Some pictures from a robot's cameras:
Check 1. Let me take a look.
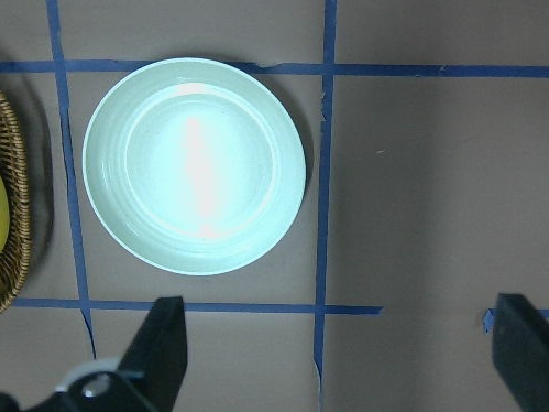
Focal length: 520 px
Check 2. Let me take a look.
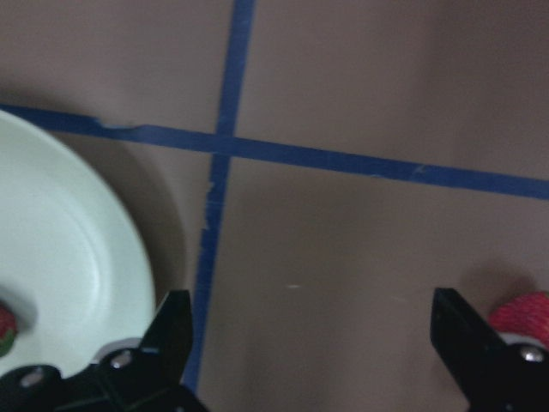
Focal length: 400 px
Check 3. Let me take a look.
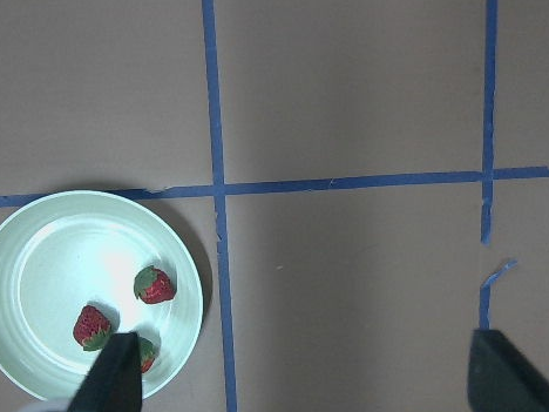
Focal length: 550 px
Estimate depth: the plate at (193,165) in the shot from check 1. 47.5 cm.
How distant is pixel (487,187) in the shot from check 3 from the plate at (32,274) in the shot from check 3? 41.0 cm.
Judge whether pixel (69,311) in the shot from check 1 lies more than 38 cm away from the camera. Yes.
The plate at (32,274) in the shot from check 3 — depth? 48.0 cm.
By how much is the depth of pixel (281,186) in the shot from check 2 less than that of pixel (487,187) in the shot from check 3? 28.5 cm.
